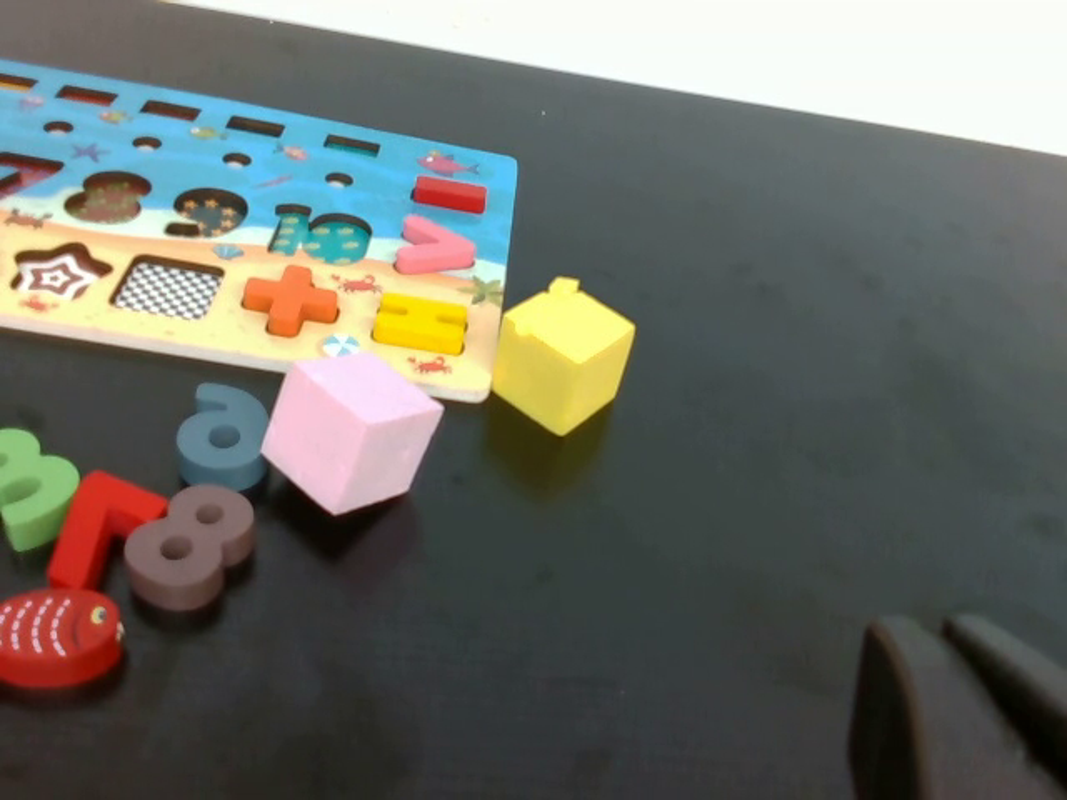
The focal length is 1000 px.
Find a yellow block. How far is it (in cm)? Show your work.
Position in the image: (417, 324)
Edge pixels: (377, 316), (464, 331)
Apparent size = sqrt((464 - 377)^2 + (331 - 316)^2) = 88 px
Real size ≈ 2.8 cm
Distance from the camera = focal length * real size / apparent size = 1000 * 2.8 / 88 = 31.8 cm
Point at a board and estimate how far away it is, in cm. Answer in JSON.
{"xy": [150, 199], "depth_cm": 35.1}
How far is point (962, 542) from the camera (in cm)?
31.3
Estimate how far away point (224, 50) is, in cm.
45.7
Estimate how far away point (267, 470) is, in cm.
27.2
